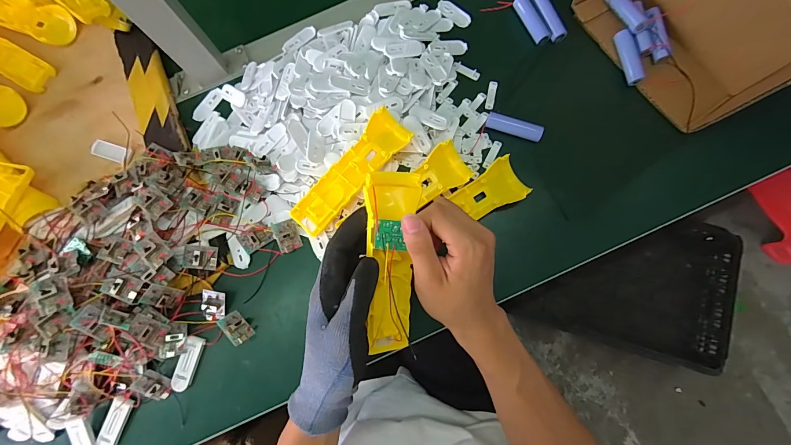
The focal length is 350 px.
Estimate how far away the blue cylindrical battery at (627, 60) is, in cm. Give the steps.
Edges: (620, 30), (637, 83)
Actual size ≈ 6.7 cm
Size in pixels = √((637 - 620)² + (83 - 30)²) = 56 px
Distance = focal length · actual size / size in pixels = 350 · 6.7 / 56 = 41.9 cm
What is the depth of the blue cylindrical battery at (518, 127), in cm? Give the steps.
Edges: (486, 119), (542, 135)
Actual size ≈ 6.9 cm
Size in pixels = √((542 - 486)² + (135 - 119)²) = 58 px
Distance = focal length · actual size / size in pixels = 350 · 6.9 / 58 = 41.6 cm
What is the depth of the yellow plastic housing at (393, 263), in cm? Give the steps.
Edges: (393, 171), (393, 351)
Actual size ≈ 15.5 cm
Size in pixels = 351 - 171 = 180 px
Distance = focal length · actual size / size in pixels = 350 · 15.5 / 180 = 30.1 cm
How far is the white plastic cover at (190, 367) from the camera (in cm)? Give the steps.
Edges: (197, 336), (176, 392)
Actual size ≈ 6.7 cm
Size in pixels = √((197 - 176)² + (392 - 336)²) = 60 px
Distance = focal length · actual size / size in pixels = 350 · 6.7 / 60 = 39.1 cm
